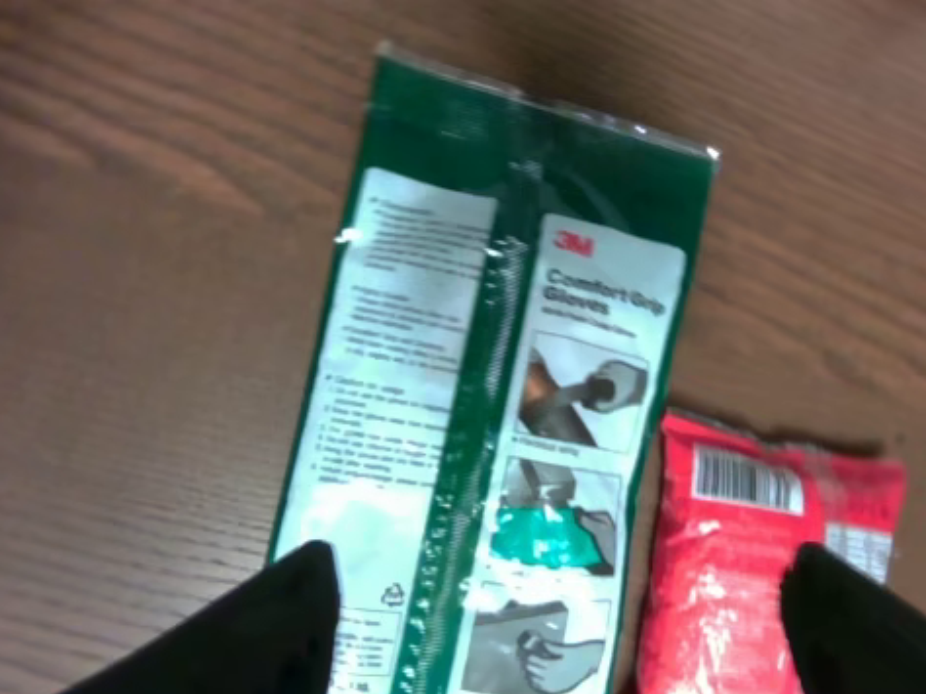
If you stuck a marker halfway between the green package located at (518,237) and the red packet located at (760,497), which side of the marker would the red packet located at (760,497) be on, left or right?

right

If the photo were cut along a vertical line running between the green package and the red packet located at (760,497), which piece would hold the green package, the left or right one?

left

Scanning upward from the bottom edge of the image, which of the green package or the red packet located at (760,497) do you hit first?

the red packet

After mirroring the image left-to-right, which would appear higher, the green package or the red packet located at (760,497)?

the green package

